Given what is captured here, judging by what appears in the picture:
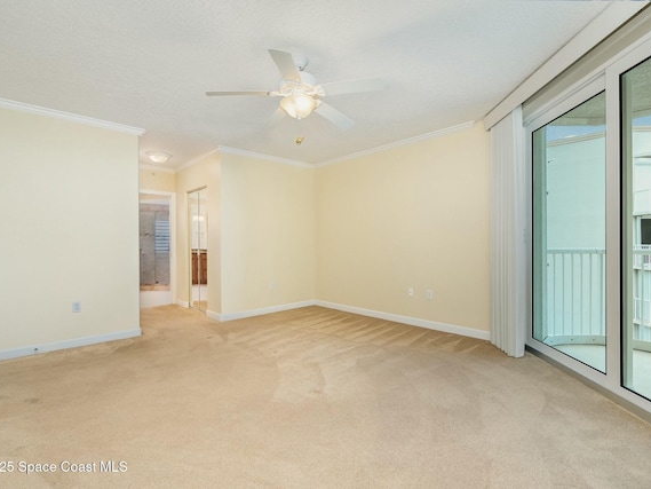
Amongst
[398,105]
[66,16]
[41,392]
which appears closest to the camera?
[66,16]

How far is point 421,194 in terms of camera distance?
14.5 ft

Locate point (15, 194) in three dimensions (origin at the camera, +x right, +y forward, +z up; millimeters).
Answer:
(-3309, 3520, 539)

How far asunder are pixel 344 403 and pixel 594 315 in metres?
2.48

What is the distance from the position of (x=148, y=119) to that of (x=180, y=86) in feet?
3.63

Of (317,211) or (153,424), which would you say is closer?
(153,424)

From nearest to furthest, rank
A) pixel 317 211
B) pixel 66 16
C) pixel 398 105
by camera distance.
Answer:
pixel 66 16
pixel 398 105
pixel 317 211

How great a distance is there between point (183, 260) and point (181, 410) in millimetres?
4287

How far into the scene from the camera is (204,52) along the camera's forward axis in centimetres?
245

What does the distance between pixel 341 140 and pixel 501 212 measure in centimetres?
236

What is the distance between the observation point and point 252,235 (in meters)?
5.31

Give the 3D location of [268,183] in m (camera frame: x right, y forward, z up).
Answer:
(-0.97, 5.50, 1.05)

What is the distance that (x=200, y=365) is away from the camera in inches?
125

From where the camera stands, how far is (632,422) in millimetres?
1973

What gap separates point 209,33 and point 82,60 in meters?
1.18

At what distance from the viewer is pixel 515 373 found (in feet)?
9.06

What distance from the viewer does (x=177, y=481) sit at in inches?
63.4

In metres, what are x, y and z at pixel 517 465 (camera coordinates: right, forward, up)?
(1.03, 1.65, -1.18)

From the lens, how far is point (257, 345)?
375 centimetres

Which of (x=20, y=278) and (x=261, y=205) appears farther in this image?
(x=261, y=205)

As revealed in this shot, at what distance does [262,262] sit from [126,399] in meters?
3.09

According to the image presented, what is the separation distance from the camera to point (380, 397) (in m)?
2.41

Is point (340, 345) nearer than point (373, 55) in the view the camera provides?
No
